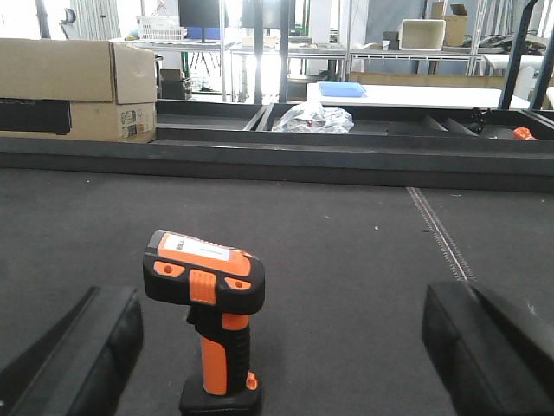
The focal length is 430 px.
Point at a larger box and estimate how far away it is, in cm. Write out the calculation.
Pixel: (105, 80)
Edges: (76, 139), (79, 41)
Apparent size = √((79 - 76)² + (139 - 41)²) = 98 px
True size ≈ 22.6 cm
Distance from the camera = focal length × true size / apparent size = 430 × 22.6 / 98 = 99.2 cm
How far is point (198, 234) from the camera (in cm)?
76.4
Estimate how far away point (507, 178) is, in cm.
95.0
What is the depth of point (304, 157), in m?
0.981
